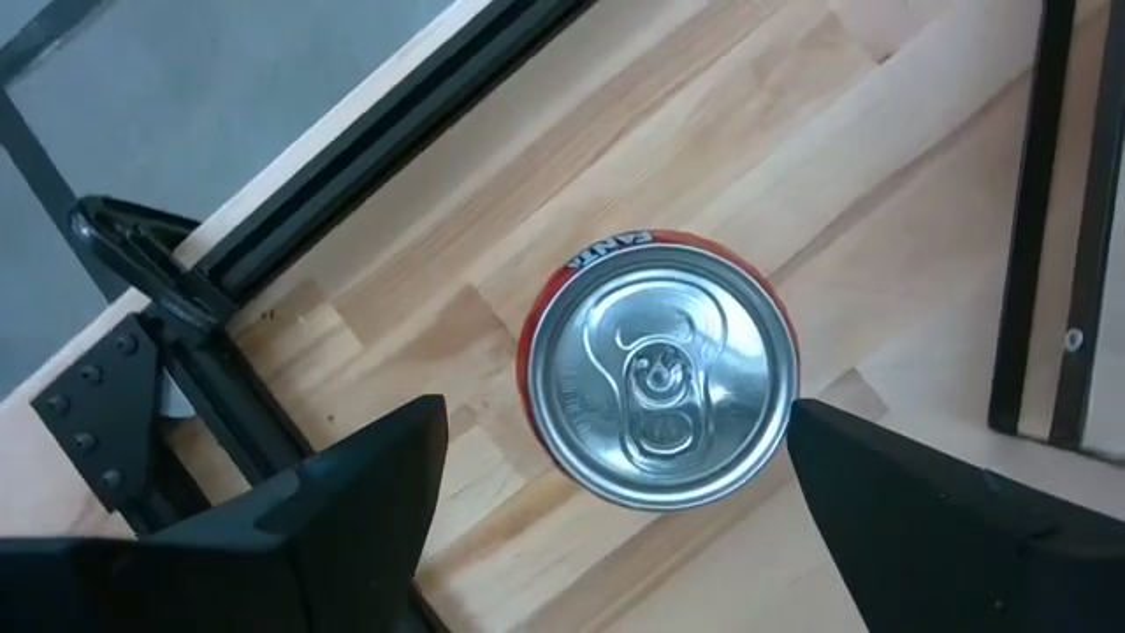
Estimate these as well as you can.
<question>Do you know how wide the silver can @ (658, 370) is? Answer in millimeters. Reply in plain English.</question>
<answer>A grasp on the silver can @ (658, 370) requires a jaw opening of about 56 millimetres.</answer>
<question>What depth would a depth sensor at the camera report for the silver can @ (658, 370)? Answer in millimeters. Reply in plain English.</question>
<answer>From the viewpoint of this photo, the silver can @ (658, 370) is 116 millimetres away.</answer>
